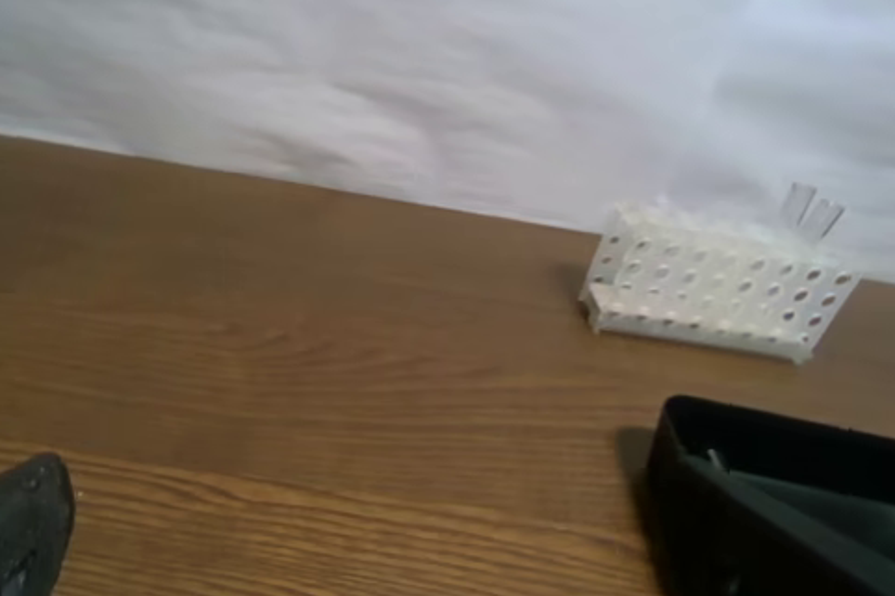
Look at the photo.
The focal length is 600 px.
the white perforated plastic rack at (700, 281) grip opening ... 0.10 meters
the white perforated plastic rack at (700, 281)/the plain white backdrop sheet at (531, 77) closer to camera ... the white perforated plastic rack
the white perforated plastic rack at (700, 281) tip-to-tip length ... 0.19 meters
